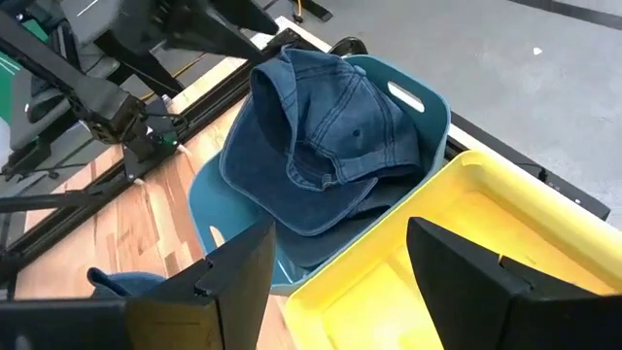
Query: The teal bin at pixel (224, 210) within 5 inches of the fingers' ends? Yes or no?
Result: No
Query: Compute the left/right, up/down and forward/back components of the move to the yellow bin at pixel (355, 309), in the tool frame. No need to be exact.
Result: Right by 3 centimetres, down by 20 centimetres, forward by 17 centimetres
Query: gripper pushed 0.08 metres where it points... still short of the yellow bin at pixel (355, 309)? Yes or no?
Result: Yes
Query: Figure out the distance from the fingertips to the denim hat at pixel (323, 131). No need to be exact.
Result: 26 centimetres
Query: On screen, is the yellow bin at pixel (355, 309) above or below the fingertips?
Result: Below
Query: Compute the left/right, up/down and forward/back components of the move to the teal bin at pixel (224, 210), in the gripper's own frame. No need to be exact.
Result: Left by 12 centimetres, down by 12 centimetres, forward by 25 centimetres
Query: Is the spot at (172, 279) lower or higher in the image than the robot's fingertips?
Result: Lower
